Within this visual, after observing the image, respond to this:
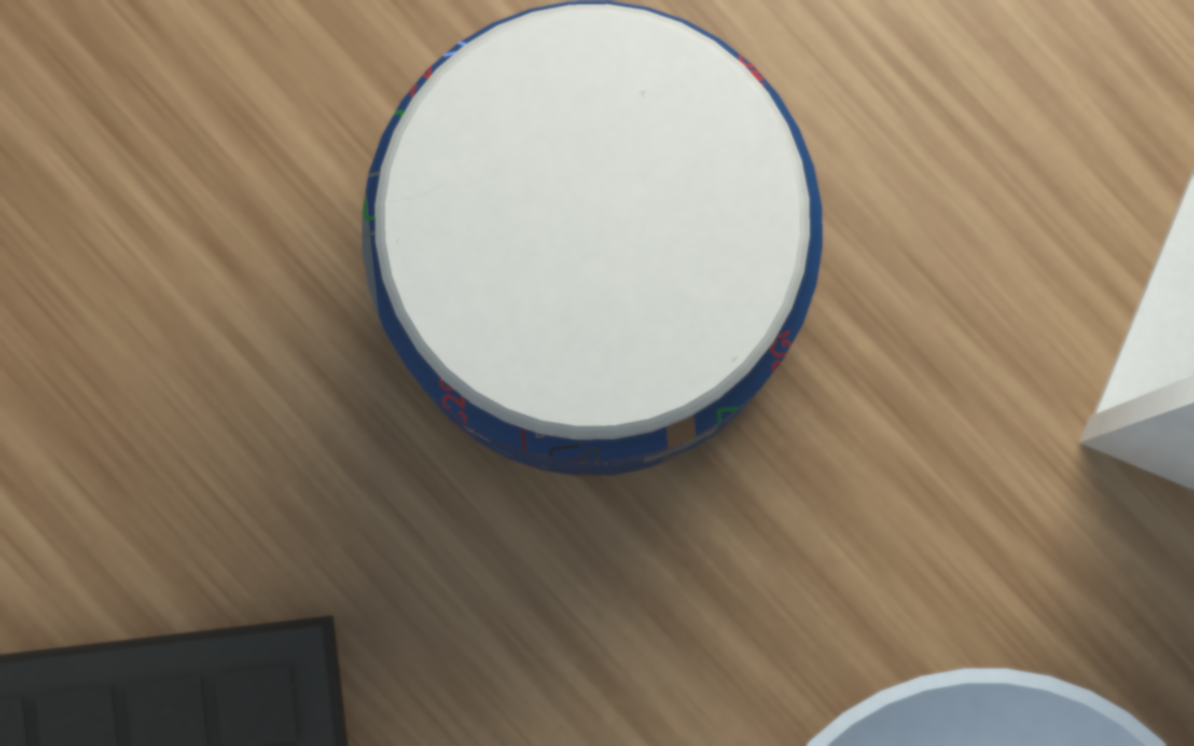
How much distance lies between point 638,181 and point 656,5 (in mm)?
126

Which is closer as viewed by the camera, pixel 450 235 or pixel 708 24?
pixel 450 235

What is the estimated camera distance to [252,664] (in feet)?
2.718

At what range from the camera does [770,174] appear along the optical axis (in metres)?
0.734

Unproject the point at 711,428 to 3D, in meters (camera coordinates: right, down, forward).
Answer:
(0.022, 0.011, 0.764)

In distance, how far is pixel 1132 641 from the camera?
0.843 m

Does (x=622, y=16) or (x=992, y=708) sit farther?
(x=992, y=708)

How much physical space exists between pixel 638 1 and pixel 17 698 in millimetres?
201

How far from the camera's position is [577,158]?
0.734 m

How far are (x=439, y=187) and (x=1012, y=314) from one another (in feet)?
0.547

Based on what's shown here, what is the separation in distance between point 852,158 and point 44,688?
0.208 metres

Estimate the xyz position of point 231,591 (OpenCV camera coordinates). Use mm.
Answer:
(-79, 47, 843)

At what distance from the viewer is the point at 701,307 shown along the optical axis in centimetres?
73.3

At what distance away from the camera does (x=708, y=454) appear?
845 millimetres

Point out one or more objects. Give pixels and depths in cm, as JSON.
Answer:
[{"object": "jar", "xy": [591, 235], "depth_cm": 73.3}]

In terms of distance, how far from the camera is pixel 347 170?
0.849 metres

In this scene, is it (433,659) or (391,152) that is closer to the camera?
(391,152)

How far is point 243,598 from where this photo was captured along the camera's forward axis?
0.843 meters
